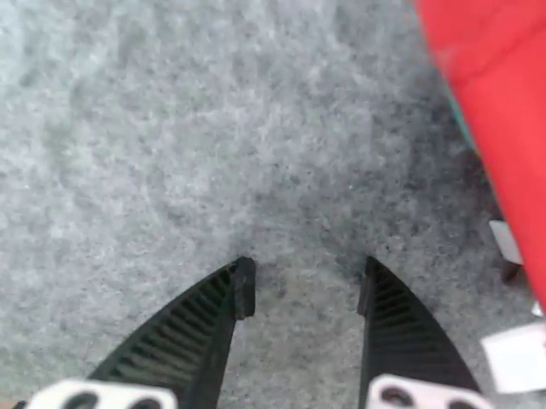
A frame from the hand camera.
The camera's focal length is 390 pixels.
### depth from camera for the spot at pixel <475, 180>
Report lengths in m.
Maybe 0.153 meters.

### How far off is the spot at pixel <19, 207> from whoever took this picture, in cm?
It's roughly 15.7 centimeters from the lens.

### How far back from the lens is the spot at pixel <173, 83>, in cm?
Maybe 14.2 centimeters.

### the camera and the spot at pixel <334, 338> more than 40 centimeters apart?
no

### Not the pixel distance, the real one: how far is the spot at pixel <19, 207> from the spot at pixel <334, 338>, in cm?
I'd say 14.5 centimeters.

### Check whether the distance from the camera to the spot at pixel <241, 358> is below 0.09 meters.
no

